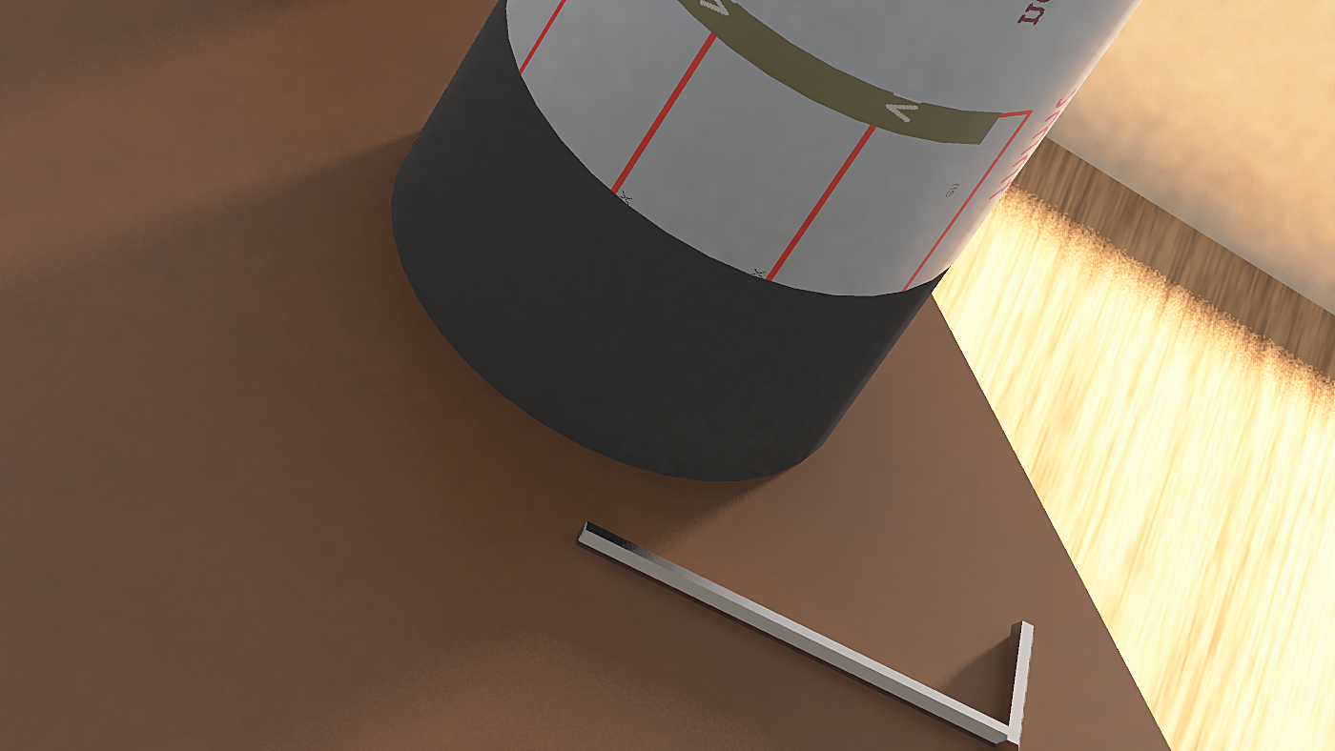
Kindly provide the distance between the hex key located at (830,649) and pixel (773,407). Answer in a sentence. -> The hex key located at (830,649) and pixel (773,407) sit about 1.4 inches from each other.
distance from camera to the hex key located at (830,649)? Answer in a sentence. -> Relative to the camera, the hex key located at (830,649) sits at a depth of 24.3 inches.
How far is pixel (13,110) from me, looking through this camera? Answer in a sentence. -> The camera sees pixel (13,110) at a depth of 24.5 inches.
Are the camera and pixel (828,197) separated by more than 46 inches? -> no
